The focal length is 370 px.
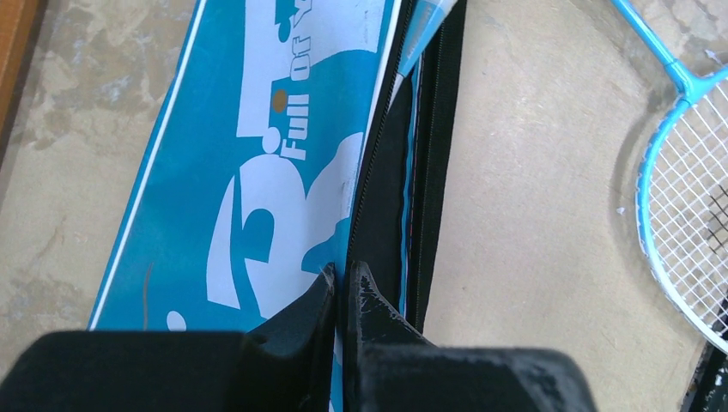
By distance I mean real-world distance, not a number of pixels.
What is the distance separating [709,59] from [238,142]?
1.077ft

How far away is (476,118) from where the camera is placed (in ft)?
0.846

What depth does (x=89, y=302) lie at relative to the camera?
255 millimetres

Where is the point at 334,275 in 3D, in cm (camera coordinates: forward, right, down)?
(13.0, -1.2, 2.3)

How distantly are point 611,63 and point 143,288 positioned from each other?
357mm

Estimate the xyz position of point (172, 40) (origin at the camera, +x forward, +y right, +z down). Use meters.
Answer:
(0.249, -0.134, -0.115)

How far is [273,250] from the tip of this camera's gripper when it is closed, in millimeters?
49

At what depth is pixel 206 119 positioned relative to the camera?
232 millimetres

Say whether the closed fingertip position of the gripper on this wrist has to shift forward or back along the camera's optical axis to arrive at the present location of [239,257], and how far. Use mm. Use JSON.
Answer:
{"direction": "forward", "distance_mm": 49}

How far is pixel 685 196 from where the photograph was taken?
26.4 centimetres

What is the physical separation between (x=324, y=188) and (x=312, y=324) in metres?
0.073

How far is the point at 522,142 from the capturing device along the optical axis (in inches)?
10.21

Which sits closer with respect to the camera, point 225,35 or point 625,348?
point 225,35

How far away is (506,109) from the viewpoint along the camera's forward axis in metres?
0.258

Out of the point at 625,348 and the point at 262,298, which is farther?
the point at 625,348

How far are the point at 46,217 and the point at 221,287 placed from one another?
5.98 inches

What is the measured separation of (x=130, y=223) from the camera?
0.250m

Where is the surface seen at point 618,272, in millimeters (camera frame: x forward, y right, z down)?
(265, 181, 46)

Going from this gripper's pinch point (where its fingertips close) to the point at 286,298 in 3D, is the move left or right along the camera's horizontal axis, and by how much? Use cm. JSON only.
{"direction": "left", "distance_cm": 3.0}

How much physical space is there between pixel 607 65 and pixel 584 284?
0.515 feet

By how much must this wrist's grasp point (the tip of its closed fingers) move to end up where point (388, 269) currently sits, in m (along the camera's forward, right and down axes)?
(0.103, 0.021, 0.016)

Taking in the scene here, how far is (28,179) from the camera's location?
250 mm

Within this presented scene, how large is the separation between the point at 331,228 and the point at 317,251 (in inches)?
0.58

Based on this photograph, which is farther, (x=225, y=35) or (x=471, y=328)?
(x=471, y=328)

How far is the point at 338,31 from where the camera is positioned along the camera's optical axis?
153 mm

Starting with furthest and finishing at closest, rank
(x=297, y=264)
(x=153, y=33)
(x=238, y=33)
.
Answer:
(x=153, y=33) → (x=238, y=33) → (x=297, y=264)

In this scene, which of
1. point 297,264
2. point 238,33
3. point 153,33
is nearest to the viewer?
point 297,264
